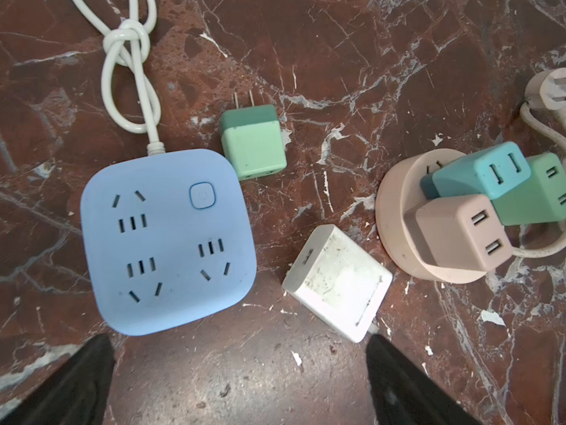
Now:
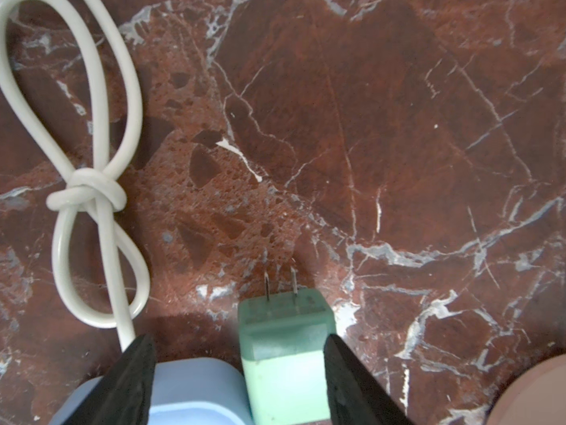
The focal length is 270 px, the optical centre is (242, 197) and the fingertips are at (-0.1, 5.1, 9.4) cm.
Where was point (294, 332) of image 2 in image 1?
[255, 112]
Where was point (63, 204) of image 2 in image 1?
[116, 38]
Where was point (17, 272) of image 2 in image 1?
[65, 105]
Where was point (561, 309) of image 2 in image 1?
[400, 135]
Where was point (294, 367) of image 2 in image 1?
[259, 131]
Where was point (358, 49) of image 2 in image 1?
out of view
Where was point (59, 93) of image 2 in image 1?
[103, 0]
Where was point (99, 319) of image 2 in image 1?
[130, 124]
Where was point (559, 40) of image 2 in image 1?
[366, 2]
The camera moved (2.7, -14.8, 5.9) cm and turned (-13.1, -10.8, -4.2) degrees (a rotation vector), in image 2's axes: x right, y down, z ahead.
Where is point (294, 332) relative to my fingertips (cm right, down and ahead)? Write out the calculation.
Match in image 1: (255, 112)
Lens distortion: small
Corrected for the turn = (255, 112) rotated by (13.1, 10.8, 4.2) degrees = (321, 37)
Shift in y = 37 - 332 = -295 px
Pixels from centre = 37 - 197 = -160 px
Depth = (focal length · move down - pixels from centre · move ahead) / shift = (270 · (-14.8) - (-160) · 5.9) / (-295) = (-3996 - (-944)) / (-295) = -3052 / (-295) = 10.3 cm
Right of the camera ≈ 2.0 cm
Down from the camera ≈ 4.8 cm
Offset = (right, down, depth) - fingertips = (2.0, 4.8, 10.3) - (-0.1, 5.1, 9.4) = (2.1, -0.3, 0.9) cm
Is that point where the fingertips would close? maybe
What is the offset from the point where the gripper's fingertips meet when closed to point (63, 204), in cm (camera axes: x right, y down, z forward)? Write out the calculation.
Match in image 1: (116, 38)
Lens distortion: small
Corrected for the turn = (116, 38) rotated by (13.1, 10.8, 4.2) degrees = (172, -52)
Shift in y = -52 - 204 = -256 px
Pixels from centre = -52 - 197 = -249 px
Depth = (focal length · move down - pixels from centre · move ahead) / shift = (270 · (-14.8) - (-249) · 5.9) / (-256) = (-3996 - (-1469.1)) / (-256) = -2526.9 / (-256) = 9.9 cm
Right of the camera = (x - centre x) · depth / focal length = (63 - 242) · 9.9 / 270 = -6.6 cm
Down from the camera = (y - centre y) · depth / focal length = (204 - 197) · 9.9 / 270 = 0.3 cm
Offset = (right, down, depth) - fingertips = (-6.6, 0.3, 9.9) - (-0.1, 5.1, 9.4) = (-6.5, -4.8, 0.5) cm
Is that point where the fingertips would close? no
